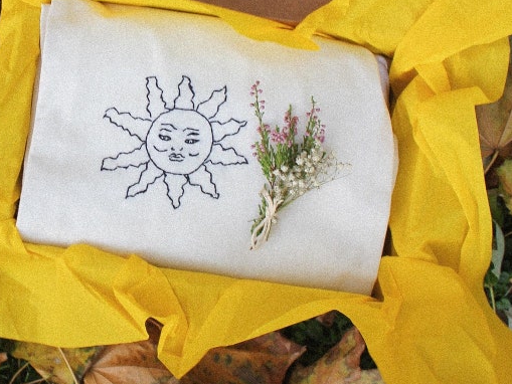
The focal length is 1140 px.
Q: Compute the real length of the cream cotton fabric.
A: 232 mm.
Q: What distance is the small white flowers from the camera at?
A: 716 mm.
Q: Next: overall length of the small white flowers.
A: 101 mm.
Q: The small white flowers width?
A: 59 mm.
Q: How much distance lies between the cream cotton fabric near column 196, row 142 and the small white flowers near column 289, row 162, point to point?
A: 60 mm.
